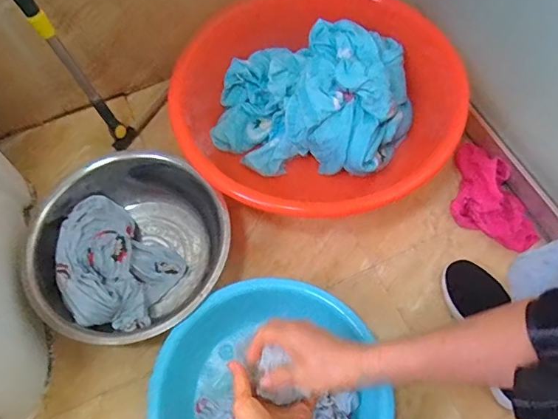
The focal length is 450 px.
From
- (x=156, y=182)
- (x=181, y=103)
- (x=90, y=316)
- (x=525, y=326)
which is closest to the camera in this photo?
(x=525, y=326)

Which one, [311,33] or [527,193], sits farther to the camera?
[311,33]

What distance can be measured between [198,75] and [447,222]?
1.907ft

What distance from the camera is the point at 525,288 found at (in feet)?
1.716

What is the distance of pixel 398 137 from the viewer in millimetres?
905

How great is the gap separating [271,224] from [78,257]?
344mm

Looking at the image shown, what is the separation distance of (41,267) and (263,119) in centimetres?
50.3

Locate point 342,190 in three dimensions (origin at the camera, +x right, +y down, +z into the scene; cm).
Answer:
(12.9, -3.9, 91.3)

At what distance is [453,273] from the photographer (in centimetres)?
78.4

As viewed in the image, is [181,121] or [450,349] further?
[181,121]

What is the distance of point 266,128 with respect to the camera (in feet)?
3.044

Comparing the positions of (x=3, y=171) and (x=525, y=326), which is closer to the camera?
(x=525, y=326)

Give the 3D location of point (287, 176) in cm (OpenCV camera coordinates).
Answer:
(1.7, -6.7, 91.5)

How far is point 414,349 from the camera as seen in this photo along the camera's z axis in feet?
1.213

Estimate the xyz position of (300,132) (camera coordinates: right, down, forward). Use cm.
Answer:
(4.2, -14.7, 86.4)

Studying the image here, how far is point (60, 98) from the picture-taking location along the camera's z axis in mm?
988

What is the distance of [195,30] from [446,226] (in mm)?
651

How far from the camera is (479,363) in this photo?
1.119ft

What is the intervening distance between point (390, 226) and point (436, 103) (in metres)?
0.258

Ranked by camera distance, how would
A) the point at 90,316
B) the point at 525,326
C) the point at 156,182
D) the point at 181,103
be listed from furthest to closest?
the point at 156,182 → the point at 181,103 → the point at 90,316 → the point at 525,326

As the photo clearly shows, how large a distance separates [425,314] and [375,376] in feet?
1.458

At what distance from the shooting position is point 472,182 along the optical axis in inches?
33.38

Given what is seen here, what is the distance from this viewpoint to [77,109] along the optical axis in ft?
3.339
